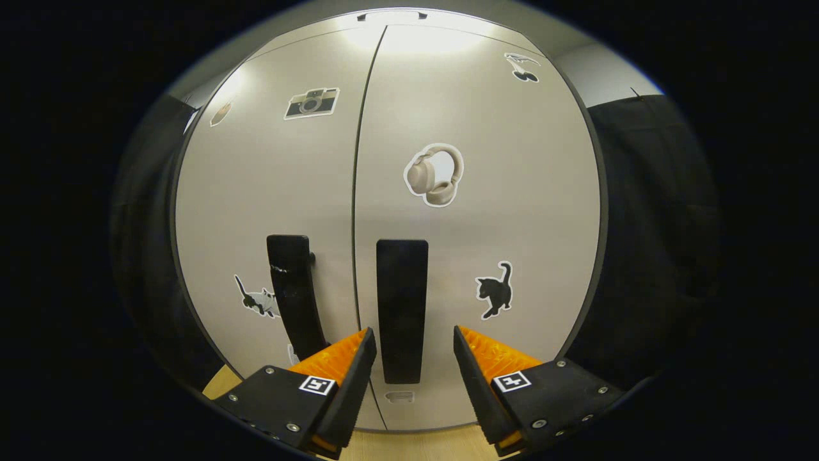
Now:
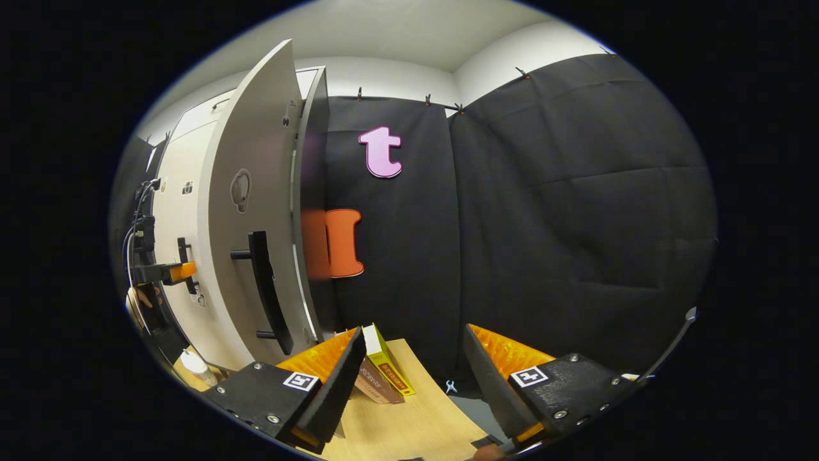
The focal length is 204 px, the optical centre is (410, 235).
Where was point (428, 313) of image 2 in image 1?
hidden
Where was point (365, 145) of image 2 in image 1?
hidden
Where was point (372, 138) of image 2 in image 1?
hidden
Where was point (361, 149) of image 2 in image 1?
hidden
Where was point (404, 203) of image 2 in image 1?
hidden
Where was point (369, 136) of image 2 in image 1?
hidden
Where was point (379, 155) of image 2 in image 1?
hidden
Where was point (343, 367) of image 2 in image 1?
on the gripper
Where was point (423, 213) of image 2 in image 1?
hidden
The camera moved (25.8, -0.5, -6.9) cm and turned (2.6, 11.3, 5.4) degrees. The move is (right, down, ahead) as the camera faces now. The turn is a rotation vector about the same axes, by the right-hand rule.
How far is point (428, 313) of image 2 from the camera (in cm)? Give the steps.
In image 1: hidden, so can't triangulate
Depth by eye: about 72.7 cm
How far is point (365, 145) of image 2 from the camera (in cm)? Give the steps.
In image 1: hidden, so can't triangulate
Depth by eye: about 61.9 cm
